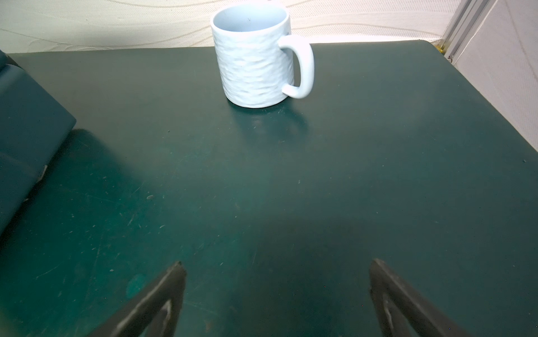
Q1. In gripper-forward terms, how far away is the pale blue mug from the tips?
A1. 18 cm from the fingertips.

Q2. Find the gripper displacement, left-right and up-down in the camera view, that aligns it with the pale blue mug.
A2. Correction is 2 cm left and 9 cm up.

